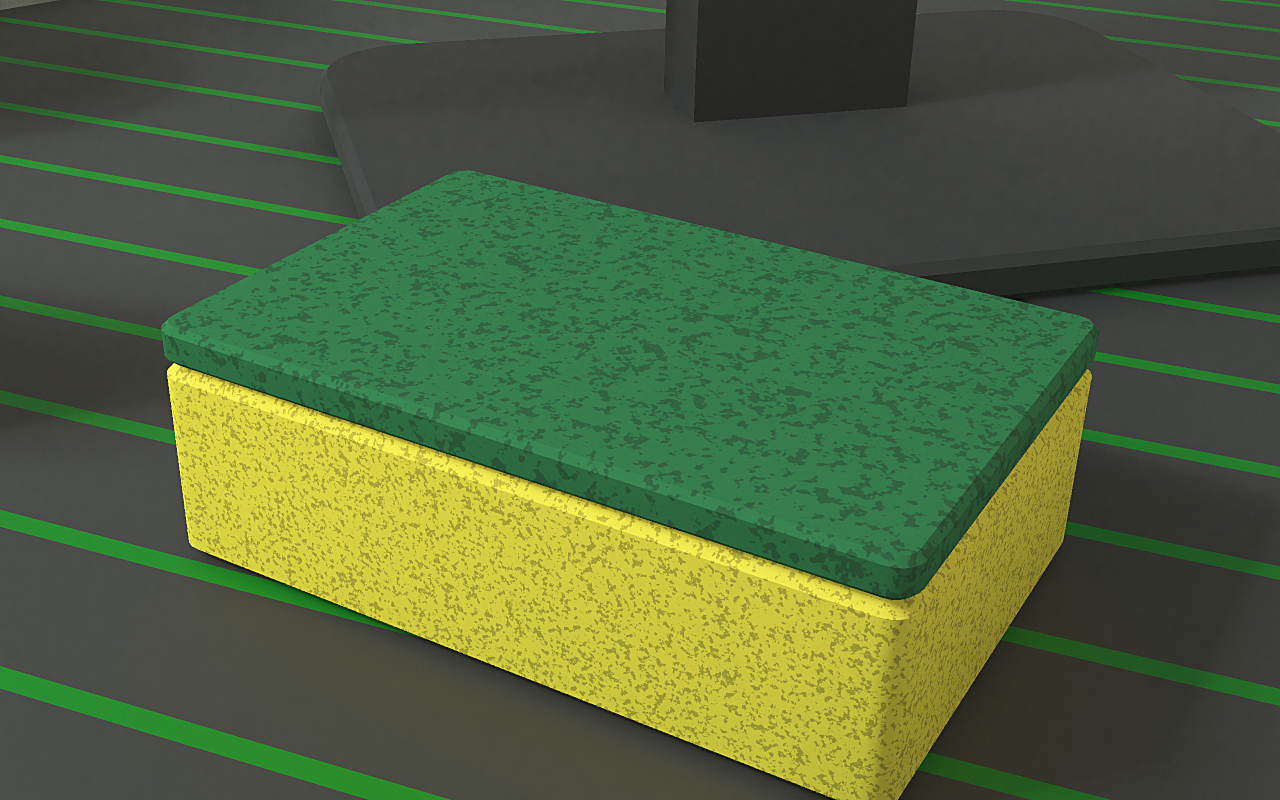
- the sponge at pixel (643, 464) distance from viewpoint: 20 cm
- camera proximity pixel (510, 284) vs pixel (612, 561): pixel (612, 561)
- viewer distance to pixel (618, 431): 20 cm
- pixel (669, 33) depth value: 40 cm
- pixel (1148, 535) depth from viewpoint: 26 cm
